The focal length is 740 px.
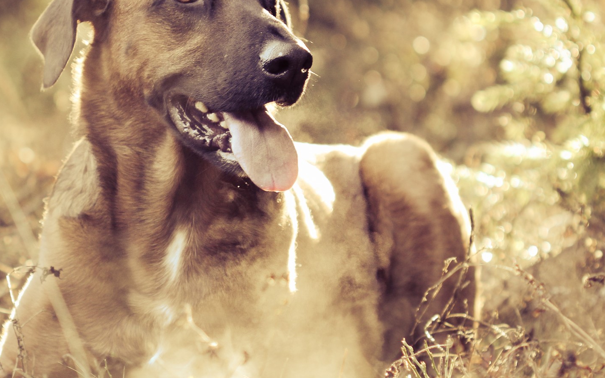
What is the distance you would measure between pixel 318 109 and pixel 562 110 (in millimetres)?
2156

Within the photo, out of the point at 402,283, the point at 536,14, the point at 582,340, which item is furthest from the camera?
the point at 536,14

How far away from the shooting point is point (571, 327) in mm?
3320

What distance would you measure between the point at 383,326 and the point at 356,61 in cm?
423

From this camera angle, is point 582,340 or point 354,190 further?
point 354,190

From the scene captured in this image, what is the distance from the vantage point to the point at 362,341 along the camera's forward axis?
3589 mm

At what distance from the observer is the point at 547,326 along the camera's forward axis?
3.67 m

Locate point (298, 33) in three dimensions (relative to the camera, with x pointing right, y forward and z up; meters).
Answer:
(-0.04, 5.71, 1.19)

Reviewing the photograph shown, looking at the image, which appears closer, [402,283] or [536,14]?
[402,283]

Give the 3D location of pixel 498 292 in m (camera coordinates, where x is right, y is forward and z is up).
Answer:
(1.07, 4.24, -0.57)

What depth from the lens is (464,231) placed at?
162 inches

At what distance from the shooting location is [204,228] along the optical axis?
3.01 metres

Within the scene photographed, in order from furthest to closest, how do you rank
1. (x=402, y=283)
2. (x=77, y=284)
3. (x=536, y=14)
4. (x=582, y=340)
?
(x=536, y=14) > (x=402, y=283) > (x=582, y=340) > (x=77, y=284)

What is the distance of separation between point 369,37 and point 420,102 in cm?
114

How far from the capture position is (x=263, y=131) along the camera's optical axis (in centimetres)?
298

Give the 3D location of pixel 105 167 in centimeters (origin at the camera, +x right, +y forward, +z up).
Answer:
(-81, 298, 9)

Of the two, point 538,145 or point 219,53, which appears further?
point 538,145

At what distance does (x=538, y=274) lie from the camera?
4.06m

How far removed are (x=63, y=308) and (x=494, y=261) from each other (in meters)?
2.51

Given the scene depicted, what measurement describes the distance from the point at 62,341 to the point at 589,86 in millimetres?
2938

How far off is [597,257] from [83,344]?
7.96 feet

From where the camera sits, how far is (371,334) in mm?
3648

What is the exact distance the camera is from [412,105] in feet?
23.1
